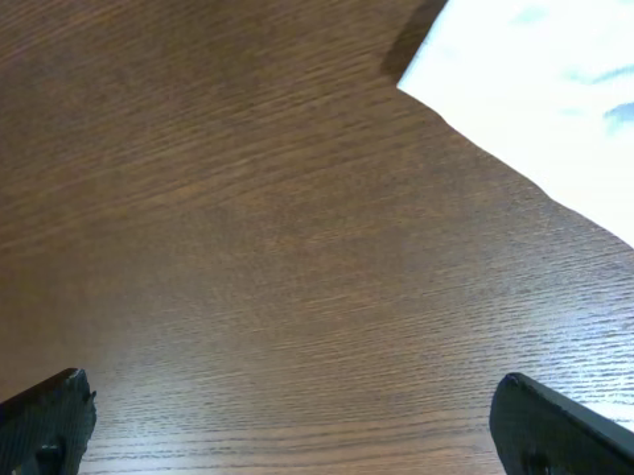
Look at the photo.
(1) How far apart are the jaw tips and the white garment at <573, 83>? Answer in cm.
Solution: Around 17 centimetres
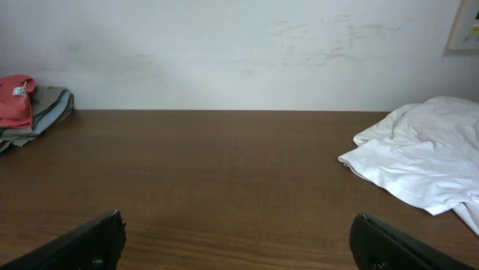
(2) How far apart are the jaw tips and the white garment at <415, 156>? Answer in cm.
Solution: Around 43 centimetres
